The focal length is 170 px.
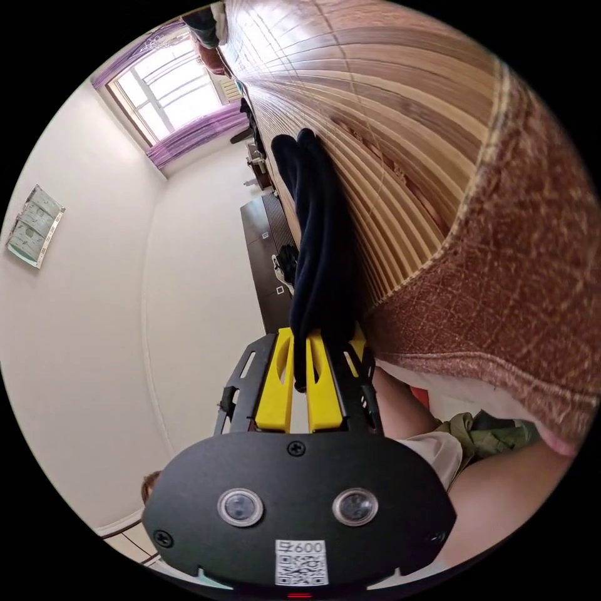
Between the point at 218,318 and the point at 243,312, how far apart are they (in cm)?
37.4

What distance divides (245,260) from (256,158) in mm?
1588

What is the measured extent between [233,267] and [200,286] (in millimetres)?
575

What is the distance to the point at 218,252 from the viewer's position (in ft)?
7.538

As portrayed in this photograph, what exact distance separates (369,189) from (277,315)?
6.296 feet

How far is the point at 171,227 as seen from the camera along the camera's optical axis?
8.462 ft

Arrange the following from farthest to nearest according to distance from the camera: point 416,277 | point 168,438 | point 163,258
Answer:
point 163,258, point 168,438, point 416,277

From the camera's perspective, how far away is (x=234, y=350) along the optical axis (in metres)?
1.997

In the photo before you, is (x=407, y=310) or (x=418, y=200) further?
(x=407, y=310)

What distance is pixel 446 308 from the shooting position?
8.8 cm

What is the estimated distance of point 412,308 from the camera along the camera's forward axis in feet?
0.410

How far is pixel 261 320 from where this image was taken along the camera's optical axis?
6.676 ft

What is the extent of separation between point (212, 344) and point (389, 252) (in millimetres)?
2301

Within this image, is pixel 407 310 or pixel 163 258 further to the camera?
pixel 163 258

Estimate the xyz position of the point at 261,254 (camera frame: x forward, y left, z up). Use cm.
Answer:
(216.7, 49.1, 68.7)

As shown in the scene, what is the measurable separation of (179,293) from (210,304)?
626mm

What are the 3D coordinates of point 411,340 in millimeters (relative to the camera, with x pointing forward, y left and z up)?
(141, -102, -30)

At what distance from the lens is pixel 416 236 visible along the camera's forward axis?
0.094 metres

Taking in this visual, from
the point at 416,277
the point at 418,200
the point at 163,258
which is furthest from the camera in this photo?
the point at 163,258

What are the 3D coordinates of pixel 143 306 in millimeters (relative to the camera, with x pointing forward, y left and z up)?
(2289, 2674, 26)

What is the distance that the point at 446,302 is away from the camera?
0.086 metres

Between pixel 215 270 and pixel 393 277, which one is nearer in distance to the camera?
pixel 393 277

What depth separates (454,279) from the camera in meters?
0.074
